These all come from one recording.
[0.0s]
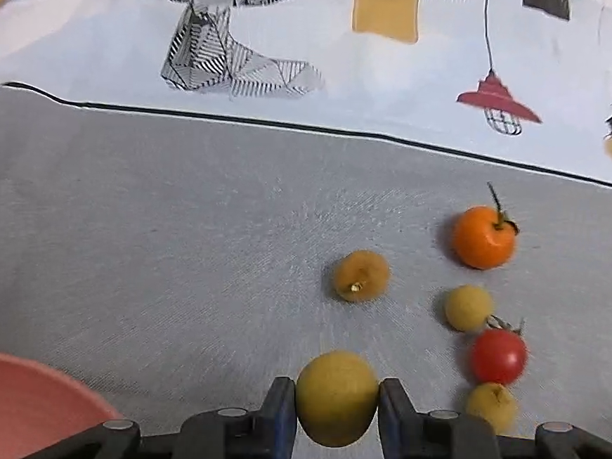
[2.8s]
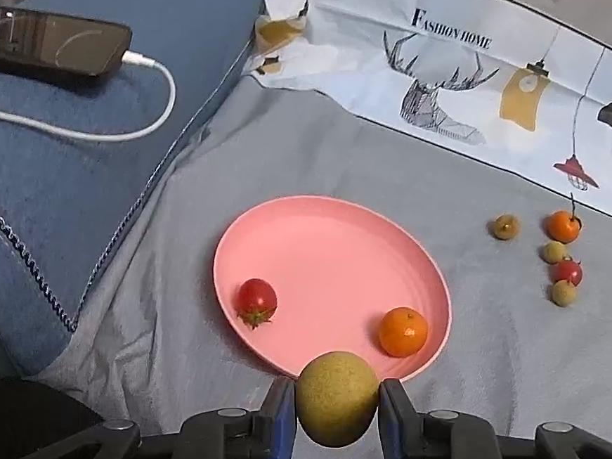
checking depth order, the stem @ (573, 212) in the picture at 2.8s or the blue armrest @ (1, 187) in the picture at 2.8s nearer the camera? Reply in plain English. The blue armrest, it seems.
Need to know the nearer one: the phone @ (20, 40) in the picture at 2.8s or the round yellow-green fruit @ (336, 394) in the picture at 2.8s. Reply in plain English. Going with the round yellow-green fruit.
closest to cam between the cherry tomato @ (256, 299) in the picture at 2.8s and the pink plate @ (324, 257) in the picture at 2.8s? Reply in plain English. It's the cherry tomato.
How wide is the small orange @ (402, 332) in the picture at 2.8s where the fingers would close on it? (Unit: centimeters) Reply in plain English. About 4.3cm, judging by the image.
